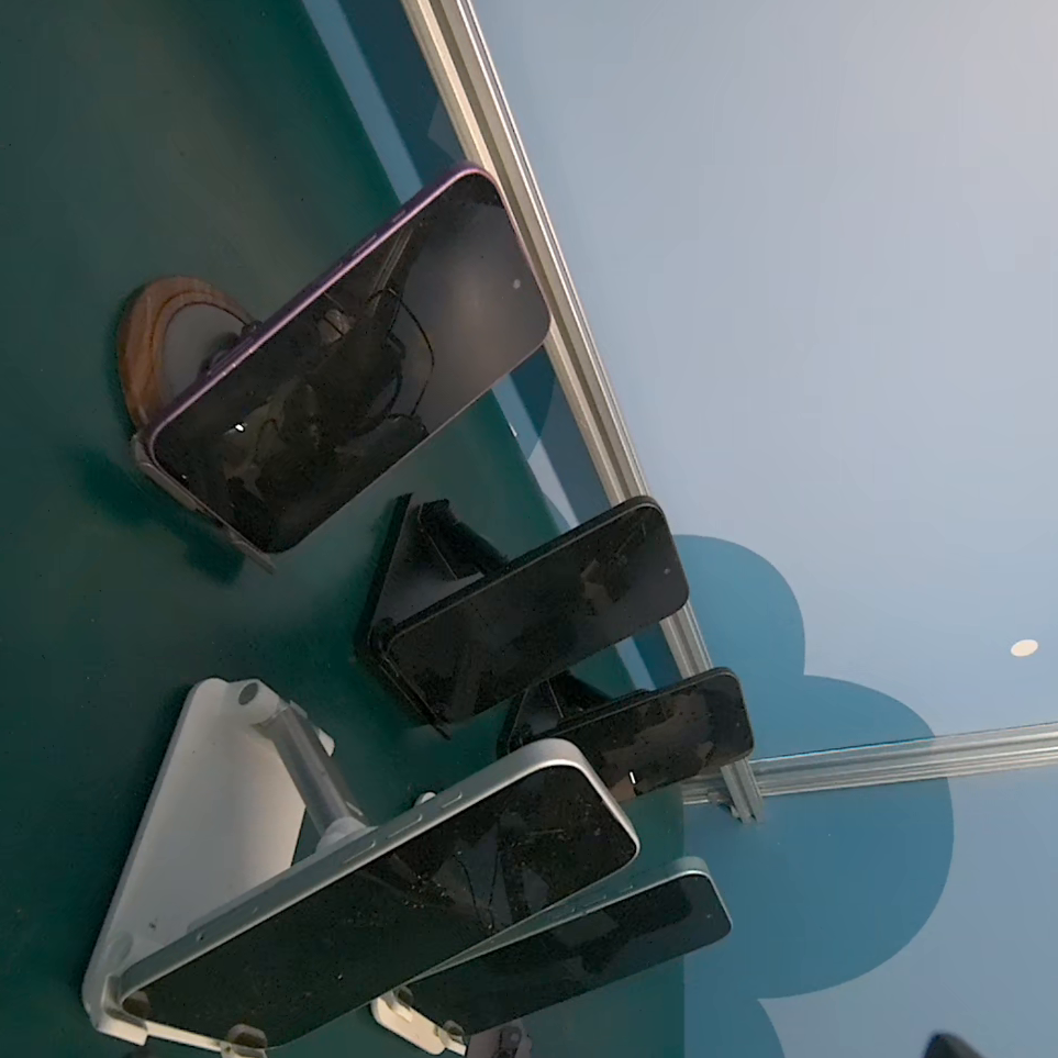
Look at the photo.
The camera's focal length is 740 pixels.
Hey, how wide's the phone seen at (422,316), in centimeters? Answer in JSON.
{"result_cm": 6.4}
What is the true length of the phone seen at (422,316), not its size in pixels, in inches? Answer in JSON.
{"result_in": 5.7}
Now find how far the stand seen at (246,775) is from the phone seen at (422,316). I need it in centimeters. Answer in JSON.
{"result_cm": 16.3}
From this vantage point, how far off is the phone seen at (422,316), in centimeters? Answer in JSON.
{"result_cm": 24.9}
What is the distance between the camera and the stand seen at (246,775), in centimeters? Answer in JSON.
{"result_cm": 26.7}
